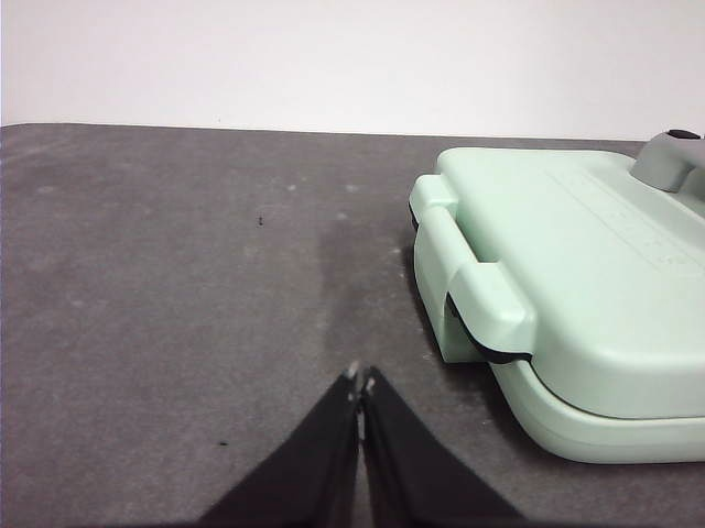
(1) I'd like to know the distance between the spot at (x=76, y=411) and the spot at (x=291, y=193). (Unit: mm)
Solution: 302 millimeters
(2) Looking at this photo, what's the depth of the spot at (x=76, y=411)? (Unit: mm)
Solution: 259 millimeters
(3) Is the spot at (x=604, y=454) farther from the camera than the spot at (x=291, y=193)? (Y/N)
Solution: N
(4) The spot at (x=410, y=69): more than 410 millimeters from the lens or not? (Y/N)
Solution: Y
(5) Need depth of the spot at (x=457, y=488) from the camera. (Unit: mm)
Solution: 72 millimeters
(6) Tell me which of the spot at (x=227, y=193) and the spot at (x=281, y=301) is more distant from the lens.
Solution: the spot at (x=227, y=193)
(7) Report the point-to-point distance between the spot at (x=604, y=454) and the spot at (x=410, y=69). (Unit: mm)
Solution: 575 millimeters
